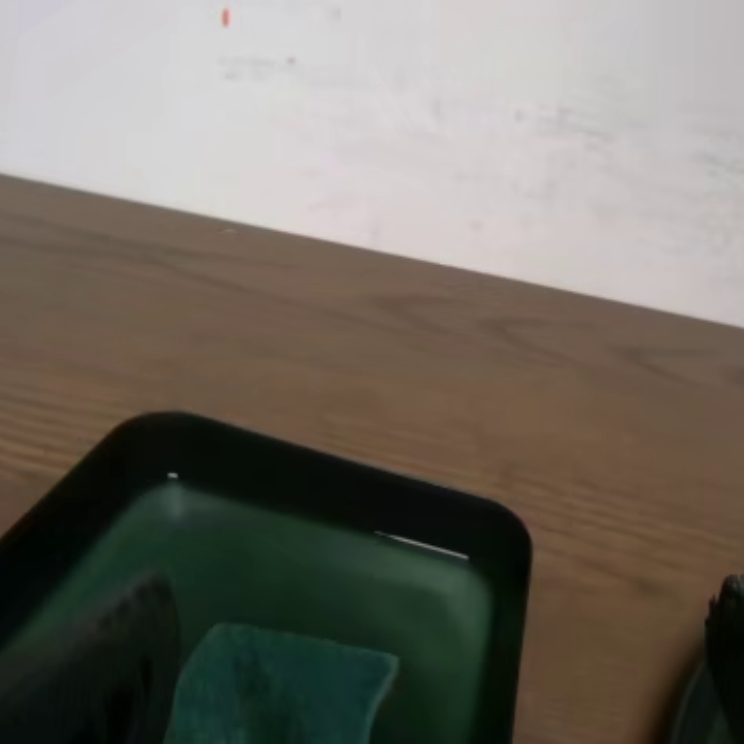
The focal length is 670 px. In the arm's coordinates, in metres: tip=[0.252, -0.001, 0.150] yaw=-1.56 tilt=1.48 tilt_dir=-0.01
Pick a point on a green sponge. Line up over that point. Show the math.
Green sponge: at (277, 689)
Going straight down, the gripper lands: below the image
Error right in the image ≈ -0.027 m
Error up in the image ≈ 0.078 m
Image right, in the arm's axes = (cos(yaw), sin(yaw)) = (cos(-1.56), sin(-1.56)) = (0.011, -1.000)
Image up, in the arm's axes = (-sin(yaw), cos(yaw)) = (1.000, 0.011)
Move = error right · image right + error up · image up = -0.027 · (0.011, -1.000) + 0.078 · (1.000, 0.011) = (0.078, 0.028) m
New position = tip + move = (0.252, -0.001) + (0.078, 0.028) = (0.330, 0.027) m
Distance to move = √(0.078² + 0.028²) = 0.083 m
Lined up before moving (within 0.02 m)? 0.083 ≥ 0.02, so no
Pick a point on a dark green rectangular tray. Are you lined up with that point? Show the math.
Dark green rectangular tray: at (304, 544)
Going straight down, the gripper lands: below the image
Error right in the image ≈ -0.031 m
Error up in the image ≈ 0.152 m
Image right, in the arm's axes = (cos(yaw), sin(yaw)) = (cos(-1.56), sin(-1.56)) = (0.011, -1.000)
Image up, in the arm's axes = (-sin(yaw), cos(yaw)) = (1.000, 0.011)
Move = error right · image right + error up · image up = -0.031 · (0.011, -1.000) + 0.152 · (1.000, 0.011) = (0.152, 0.033) m
New position = tip + move = (0.252, -0.001) + (0.152, 0.033) = (0.404, 0.032) m
Distance to move = √(0.152² + 0.033²) = 0.156 m
Lined up (within 0.02 m)? 0.156 ≥ 0.02, so no
